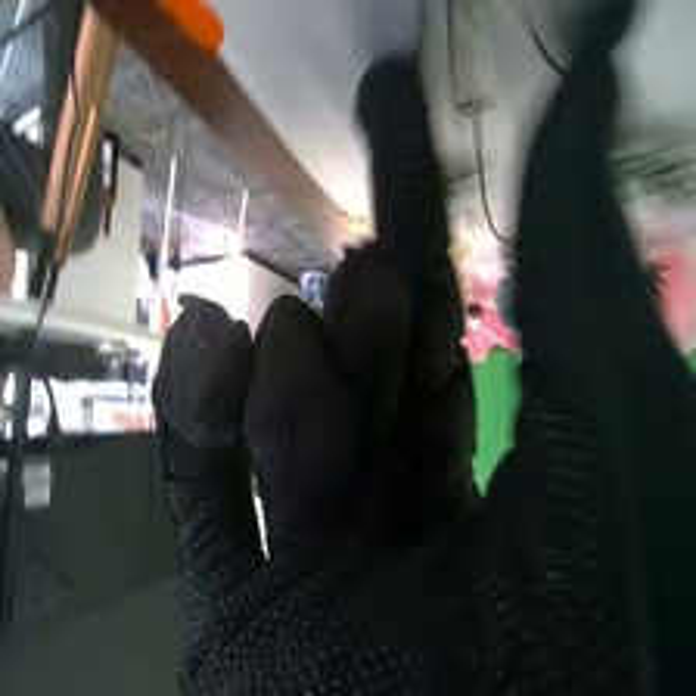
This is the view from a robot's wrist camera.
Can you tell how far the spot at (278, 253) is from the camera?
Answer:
2.942 m
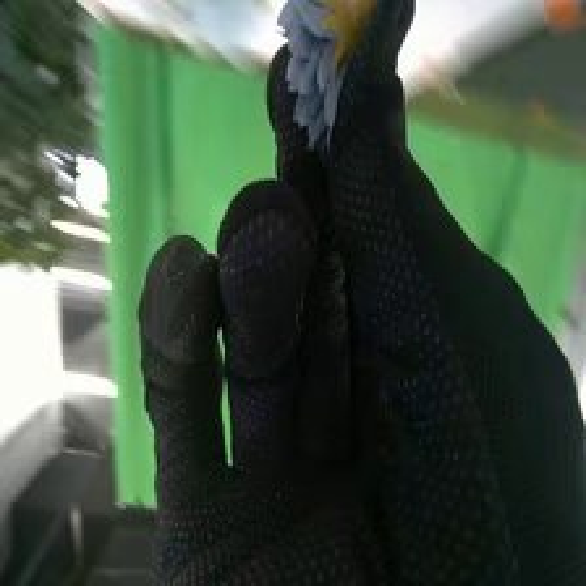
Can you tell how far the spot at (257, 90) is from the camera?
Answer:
1.133 m
